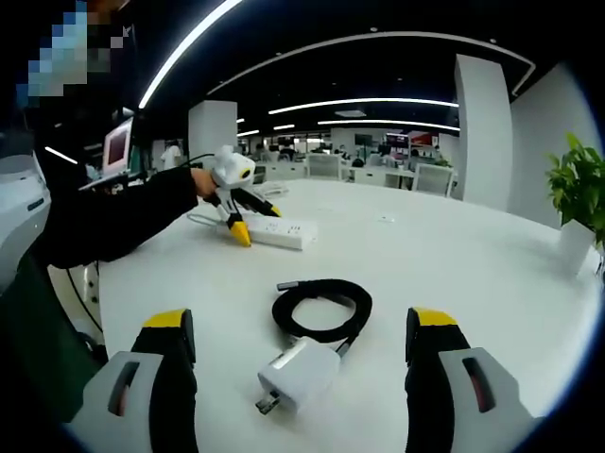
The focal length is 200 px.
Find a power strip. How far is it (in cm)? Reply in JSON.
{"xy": [280, 231], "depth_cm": 37.2}
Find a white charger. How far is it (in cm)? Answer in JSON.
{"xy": [305, 368], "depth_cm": 10.5}
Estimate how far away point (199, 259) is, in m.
0.315
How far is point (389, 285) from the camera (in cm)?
25.1
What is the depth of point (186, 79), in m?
2.849
